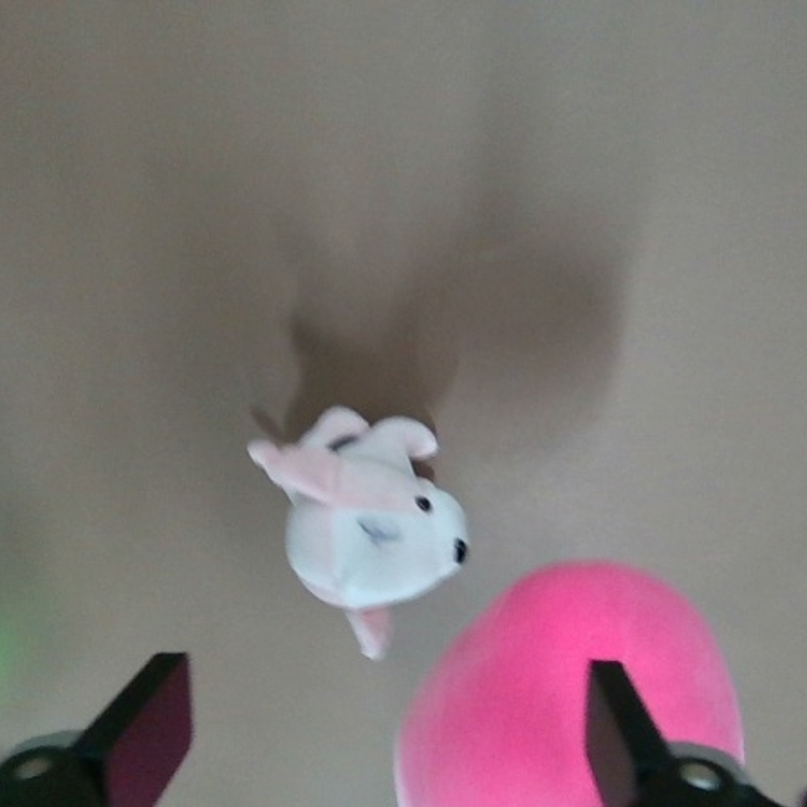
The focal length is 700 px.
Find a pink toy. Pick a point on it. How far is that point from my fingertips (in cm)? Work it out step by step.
Where the fingertips would meet: pixel (389, 705), depth ≈ 16.4 cm
Pink toy: pixel (493, 777), depth ≈ 17.7 cm
Forward = object depth − fingertip depth = 17.7 − 16.4 = 1.3 cm
Right of the fingertips ≈ 2.6 cm
Down from the fingertips ≈ 2.3 cm
Distance = √(forward² + right² + down²) = √(1.3² + 2.6² + 2.3²) = 3.7 cm
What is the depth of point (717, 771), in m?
0.107
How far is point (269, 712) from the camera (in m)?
0.694
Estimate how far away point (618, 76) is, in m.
0.414
